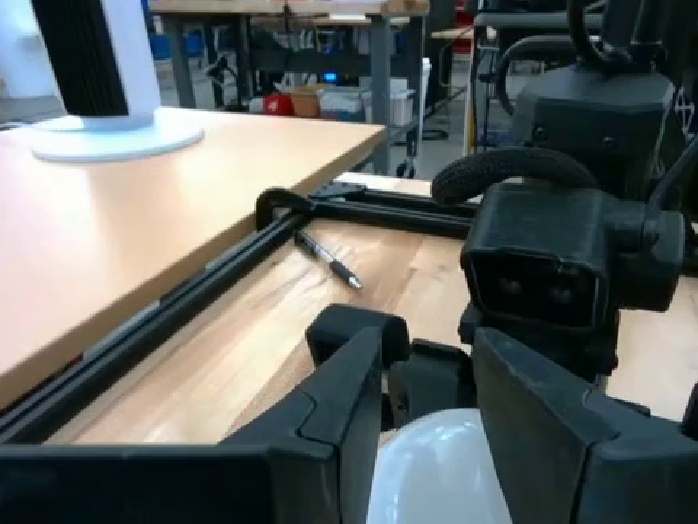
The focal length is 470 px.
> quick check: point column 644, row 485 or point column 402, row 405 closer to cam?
point column 644, row 485
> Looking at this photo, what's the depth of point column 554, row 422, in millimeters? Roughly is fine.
64
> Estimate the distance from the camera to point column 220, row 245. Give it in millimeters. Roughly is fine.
556
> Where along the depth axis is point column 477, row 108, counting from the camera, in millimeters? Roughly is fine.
923
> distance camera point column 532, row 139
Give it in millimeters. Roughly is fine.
194
